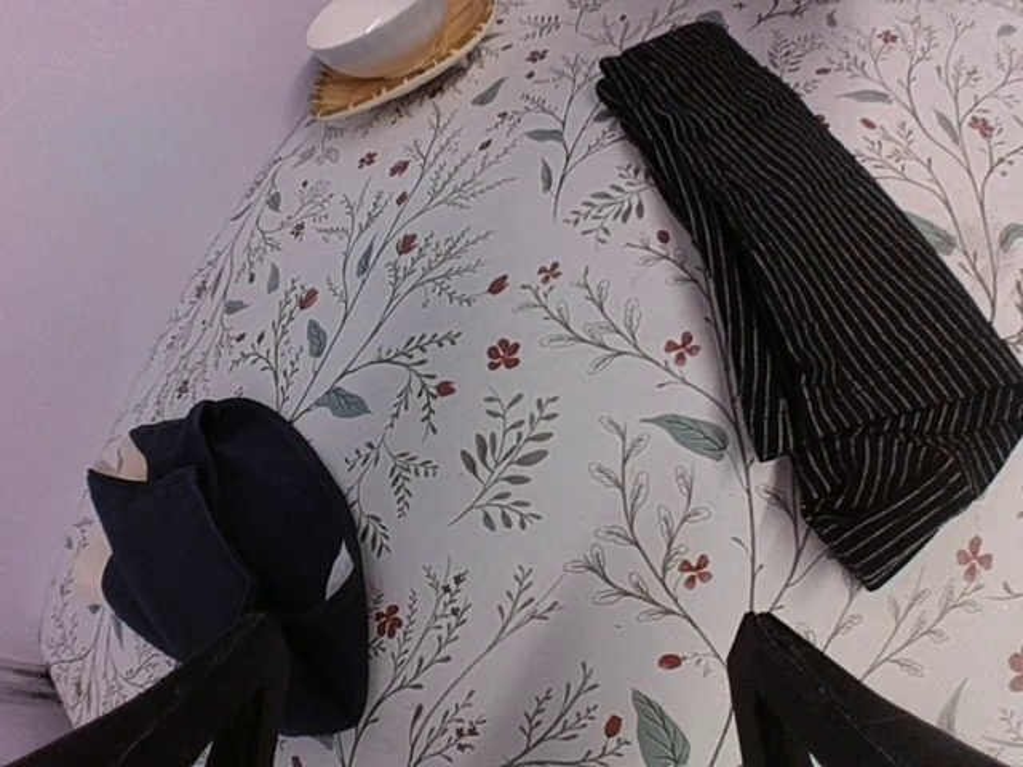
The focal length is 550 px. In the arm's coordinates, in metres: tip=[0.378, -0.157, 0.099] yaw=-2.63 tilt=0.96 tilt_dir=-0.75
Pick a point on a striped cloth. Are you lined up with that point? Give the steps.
Striped cloth: at (875, 376)
Where the gripper would land if lowered straight down: (622, 632)
Offset right in the image ~ 0.102 m
Offset up in the image ~ 0.076 m
Image right, in the arm's axes = (cos(yaw), sin(yaw)) = (cos(-2.63), sin(-2.63)) = (-0.872, -0.490)
Image up, in the arm's axes = (-sin(yaw), cos(yaw)) = (0.490, -0.872)
Move = offset right * image right + offset up * image up = 0.102 * (-0.872, -0.490) + 0.076 * (0.490, -0.872) = (-0.052, -0.116) m
Goal = tip + move = (0.378, -0.157) + (-0.052, -0.116) = (0.326, -0.273) m
Length of the move = sqrt((-0.052)**2 + (-0.116)**2) = 0.127 m
Lined up (within 0.02 m)? 0.127 >= 0.02, so no
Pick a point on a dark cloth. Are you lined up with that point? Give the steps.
Dark cloth: at (235, 528)
Where the gripper would land if lowered straight down: (622, 632)
Offset right in the image ~ -0.197 m
Offset up in the image ~ 0.045 m
Image right, in the arm's axes = (cos(yaw), sin(yaw)) = (cos(-2.63), sin(-2.63)) = (-0.872, -0.490)
Image up, in the arm's axes = (-sin(yaw), cos(yaw)) = (0.490, -0.872)
Move = offset right * image right + offset up * image up = -0.197 * (-0.872, -0.490) + 0.045 * (0.490, -0.872) = (0.194, 0.057) m
Goal = tip + move = (0.378, -0.157) + (0.194, 0.057) = (0.572, -0.100) m
Length of the move = sqrt(0.194**2 + 0.057**2) = 0.202 m
Lined up (within 0.02 m)? 0.202 >= 0.02, so no
